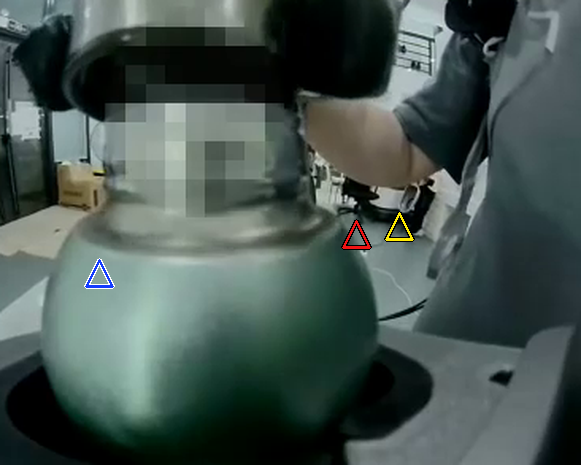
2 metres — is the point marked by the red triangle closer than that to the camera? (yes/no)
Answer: No.
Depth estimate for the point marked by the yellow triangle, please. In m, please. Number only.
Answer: 4.48
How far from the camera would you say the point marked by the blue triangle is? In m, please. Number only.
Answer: 0.06
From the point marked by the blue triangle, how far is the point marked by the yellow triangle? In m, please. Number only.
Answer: 4.86
